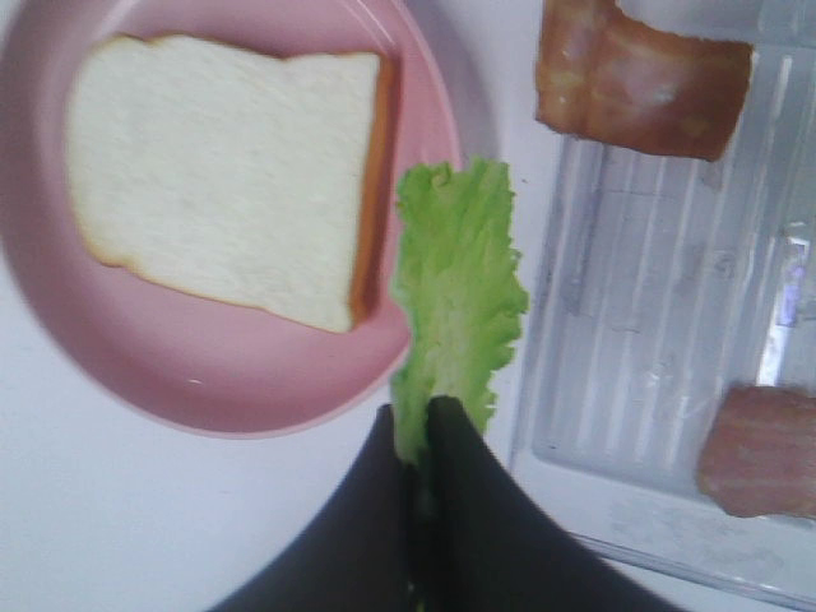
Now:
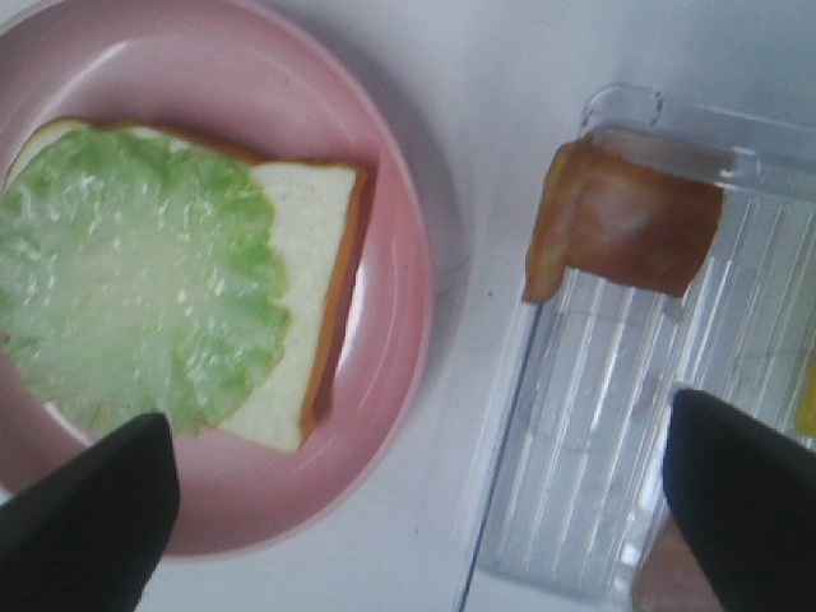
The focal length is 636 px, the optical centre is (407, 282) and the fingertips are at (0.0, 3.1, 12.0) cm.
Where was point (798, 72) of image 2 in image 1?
out of view
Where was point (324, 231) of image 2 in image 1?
[354, 117]
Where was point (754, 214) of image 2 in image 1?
[787, 70]
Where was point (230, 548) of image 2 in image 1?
[268, 429]
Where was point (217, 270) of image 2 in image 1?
[258, 162]
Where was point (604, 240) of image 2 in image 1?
[634, 112]
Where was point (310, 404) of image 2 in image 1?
[357, 292]
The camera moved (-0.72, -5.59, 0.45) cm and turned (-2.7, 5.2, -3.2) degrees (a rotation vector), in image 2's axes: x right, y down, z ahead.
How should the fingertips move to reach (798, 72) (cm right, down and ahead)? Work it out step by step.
Match in image 1: out of view, so can't triangulate
Depth by eye ≈ 22.8 cm
Right of the camera ≈ 13.8 cm
Down from the camera ≈ -7.5 cm
From the fingertips = (right, down, depth) - fingertips = (13.8, -7.5, 22.8) - (0.0, 3.1, 12.0) = (13.8, -10.6, 10.8) cm
Between the fingers? no
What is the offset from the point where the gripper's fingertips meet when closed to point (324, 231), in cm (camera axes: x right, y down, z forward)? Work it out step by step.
Match in image 1: (354, 117)
Lens distortion: small
With the camera's turn undone = (354, 117) rotated by (2.7, -5.2, 3.2) degrees = (305, 78)
Shift in y = 78 - 231 = -153 px
Pixels from centre = 78 - 282 = -204 px
Depth = (focal length × move down - pixels from centre × move ahead) / shift = (636 × (-5.59) - (-204) × 0.45) / (-153) = (-3555.24 - (-91.8)) / (-153) = -3463.44 / (-153) = 22.6 cm
Right of the camera = (x - centre x) × depth / focal length = (324 - 407) × 22.6 / 636 = -2.9 cm
Down from the camera = (y - centre y) × depth / focal length = (231 - 282) × 22.6 / 636 = -1.8 cm
From the fingertips = (right, down, depth) - fingertips = (-2.9, -1.8, 22.6) - (0.0, 3.1, 12.0) = (-2.9, -4.9, 10.6) cm
Between the fingers? no
